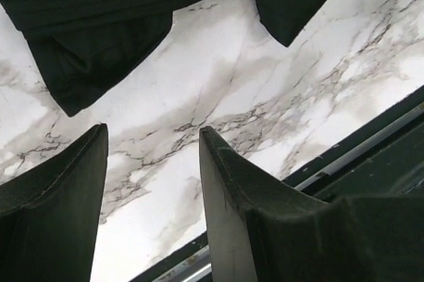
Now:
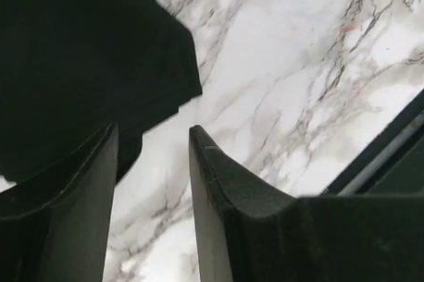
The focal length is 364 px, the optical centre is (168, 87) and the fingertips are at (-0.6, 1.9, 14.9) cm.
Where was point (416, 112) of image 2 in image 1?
out of view
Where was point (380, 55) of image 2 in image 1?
out of view
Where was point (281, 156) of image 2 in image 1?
[309, 100]
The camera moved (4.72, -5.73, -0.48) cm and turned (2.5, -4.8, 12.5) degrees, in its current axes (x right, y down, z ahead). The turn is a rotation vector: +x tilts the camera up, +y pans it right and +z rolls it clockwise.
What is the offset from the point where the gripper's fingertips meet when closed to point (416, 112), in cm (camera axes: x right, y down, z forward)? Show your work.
Same point in image 1: out of view, so can't triangulate
Depth: about 29.1 cm
Right of the camera: about 20.1 cm
Down from the camera: about 2.0 cm
From the fingertips = (right, down, depth) - fingertips = (20.1, 2.0, 29.1) - (-0.6, 1.9, 14.9) = (20.7, 0.1, 14.2) cm
Is that point where the fingertips would close? no
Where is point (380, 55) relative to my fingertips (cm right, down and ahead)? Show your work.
Same point in image 1: out of view, so can't triangulate
Depth: about 26.5 cm
Right of the camera: about 15.7 cm
Down from the camera: about -2.3 cm
From the fingertips = (right, down, depth) - fingertips = (15.7, -2.3, 26.5) - (-0.6, 1.9, 14.9) = (16.3, -4.2, 11.6) cm
Is that point where the fingertips would close? no
